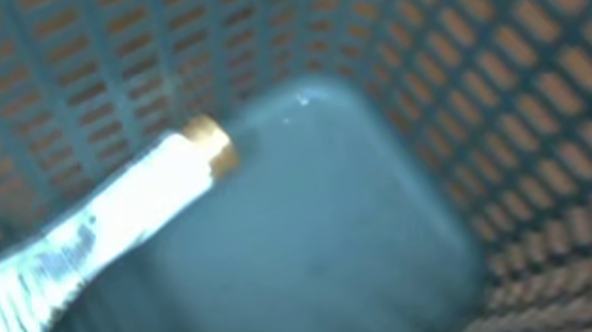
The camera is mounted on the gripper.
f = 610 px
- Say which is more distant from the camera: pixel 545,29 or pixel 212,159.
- Pixel 212,159.
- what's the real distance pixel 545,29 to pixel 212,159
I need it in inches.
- 9.0 in.
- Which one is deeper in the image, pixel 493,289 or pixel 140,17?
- Pixel 493,289.
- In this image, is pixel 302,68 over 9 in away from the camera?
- Yes.
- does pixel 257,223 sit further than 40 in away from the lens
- No.
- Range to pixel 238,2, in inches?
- 15.0 in.
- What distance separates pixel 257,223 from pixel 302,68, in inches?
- 5.2 in.
